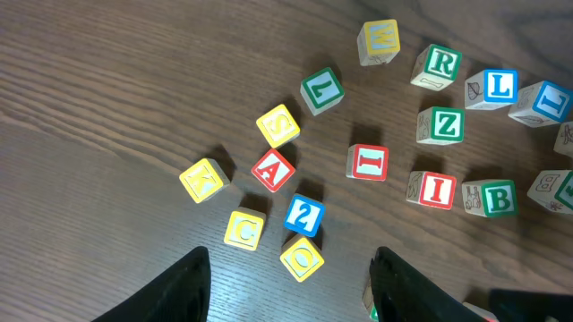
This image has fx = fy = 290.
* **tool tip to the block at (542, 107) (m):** 0.293
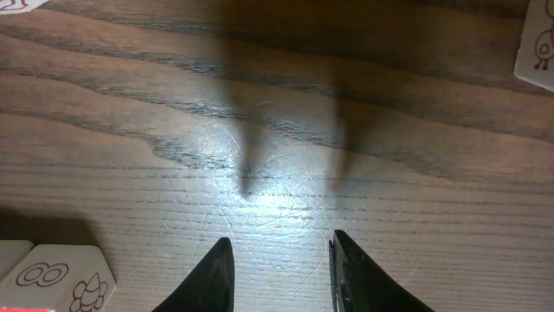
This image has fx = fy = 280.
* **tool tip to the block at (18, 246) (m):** 0.120
